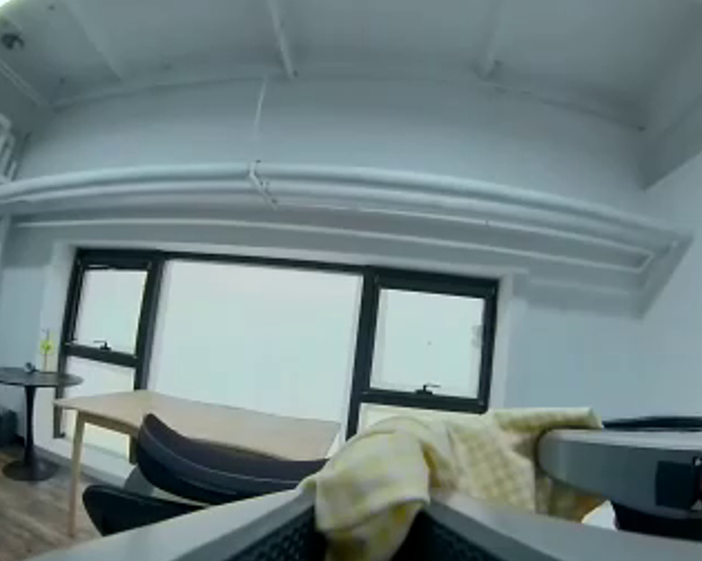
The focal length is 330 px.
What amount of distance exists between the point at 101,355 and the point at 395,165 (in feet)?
9.654

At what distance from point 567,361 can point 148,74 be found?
4.255m

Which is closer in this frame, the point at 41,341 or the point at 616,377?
the point at 616,377

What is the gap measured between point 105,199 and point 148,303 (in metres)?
0.918

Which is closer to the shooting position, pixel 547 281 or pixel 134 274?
pixel 547 281

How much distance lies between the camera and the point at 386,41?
7.847 ft

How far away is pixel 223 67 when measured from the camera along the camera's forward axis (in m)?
2.618

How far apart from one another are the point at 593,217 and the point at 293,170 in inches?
68.21

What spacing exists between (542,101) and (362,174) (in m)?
1.858

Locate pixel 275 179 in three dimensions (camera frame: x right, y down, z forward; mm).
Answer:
(-423, -576, 1869)

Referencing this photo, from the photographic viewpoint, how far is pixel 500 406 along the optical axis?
82.07 inches

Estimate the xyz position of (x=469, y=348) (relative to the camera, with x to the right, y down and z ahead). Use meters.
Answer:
(0.906, 0.507, 2.447)

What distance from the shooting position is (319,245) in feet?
7.721

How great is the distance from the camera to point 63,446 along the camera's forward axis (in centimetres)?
231.9

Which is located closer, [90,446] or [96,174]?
[96,174]

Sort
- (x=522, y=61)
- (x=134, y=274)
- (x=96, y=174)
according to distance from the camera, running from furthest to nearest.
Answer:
(x=134, y=274) > (x=522, y=61) > (x=96, y=174)

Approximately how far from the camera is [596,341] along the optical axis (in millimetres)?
2081

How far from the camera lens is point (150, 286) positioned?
2663 mm

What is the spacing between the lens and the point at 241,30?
2.351 meters

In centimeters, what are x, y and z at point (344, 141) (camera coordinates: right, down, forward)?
(-4.9, -100.9, 239.0)

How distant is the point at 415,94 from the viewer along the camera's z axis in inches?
96.92

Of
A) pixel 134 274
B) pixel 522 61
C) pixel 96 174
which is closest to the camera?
pixel 96 174

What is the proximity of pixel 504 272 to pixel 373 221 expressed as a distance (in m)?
1.001
